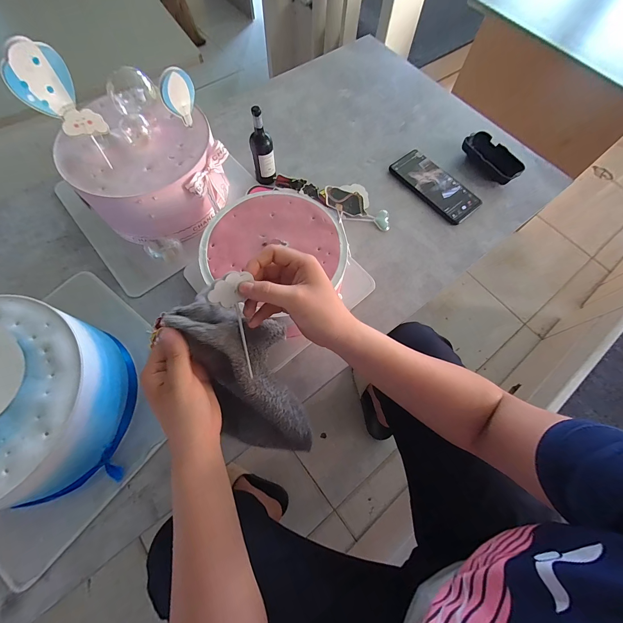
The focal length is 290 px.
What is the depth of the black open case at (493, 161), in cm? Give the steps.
Edge pixels: (467, 136), (513, 179)
Actual size parallel to the image plane ~ 11.1 cm
Size in the image = sqrt((513 - 467)**2 + (179 - 136)**2) = 63 px
Distance = focal length * actual size / size in the image = 290 * 11.1 / 63 = 51.1 cm
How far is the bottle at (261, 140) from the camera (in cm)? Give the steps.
Edge pixels: (254, 105), (268, 185)
Actual size parallel to the image plane ~ 12.5 cm
Size in the image = sqrt((268 - 254)**2 + (185 - 105)**2) = 81 px
Distance = focal length * actual size / size in the image = 290 * 12.5 / 81 = 44.8 cm
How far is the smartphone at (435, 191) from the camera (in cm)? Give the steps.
Edge pixels: (401, 157), (469, 215)
Actual size parallel to the image plane ~ 15.4 cm
Size in the image = sqrt((469 - 401)**2 + (215 - 157)**2) = 89 px
Distance = focal length * actual size / size in the image = 290 * 15.4 / 89 = 50.2 cm
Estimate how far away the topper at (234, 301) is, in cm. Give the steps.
Edge pixels: (249, 273), (249, 376)
Actual size parallel to the image plane ~ 9.6 cm
Size in the image = 376 - 273 = 103 px
Distance = focal length * actual size / size in the image = 290 * 9.6 / 103 = 27.0 cm
